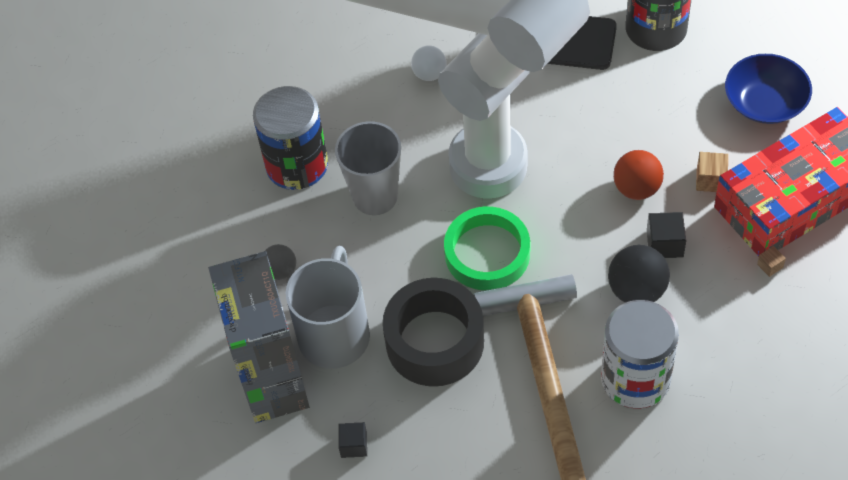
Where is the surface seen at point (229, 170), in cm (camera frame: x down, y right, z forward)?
(-8.2, -22.9, 183.6)

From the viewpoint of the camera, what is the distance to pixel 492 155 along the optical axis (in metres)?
1.751

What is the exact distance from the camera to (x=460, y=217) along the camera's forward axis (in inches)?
69.07

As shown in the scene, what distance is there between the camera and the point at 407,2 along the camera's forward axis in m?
1.573

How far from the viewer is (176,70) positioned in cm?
192.0

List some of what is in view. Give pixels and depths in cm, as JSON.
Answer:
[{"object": "mug", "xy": [325, 302], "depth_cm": 171.9}, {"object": "bowl", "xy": [768, 88], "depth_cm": 185.0}]

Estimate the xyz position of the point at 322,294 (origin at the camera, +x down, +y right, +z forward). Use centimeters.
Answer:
(6.0, -11.1, 170.3)

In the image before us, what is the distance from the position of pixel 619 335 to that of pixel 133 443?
0.527m

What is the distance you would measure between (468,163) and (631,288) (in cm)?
24.9

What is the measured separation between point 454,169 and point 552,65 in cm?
21.0

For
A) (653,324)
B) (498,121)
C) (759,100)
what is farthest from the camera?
(759,100)

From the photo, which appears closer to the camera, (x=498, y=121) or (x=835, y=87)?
(x=498, y=121)

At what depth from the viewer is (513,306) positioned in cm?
169.8

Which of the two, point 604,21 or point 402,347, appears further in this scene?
point 604,21

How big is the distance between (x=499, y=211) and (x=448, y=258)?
3.29 inches

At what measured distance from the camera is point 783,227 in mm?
1694

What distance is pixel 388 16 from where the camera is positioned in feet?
6.386

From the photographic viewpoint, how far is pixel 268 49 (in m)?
1.929
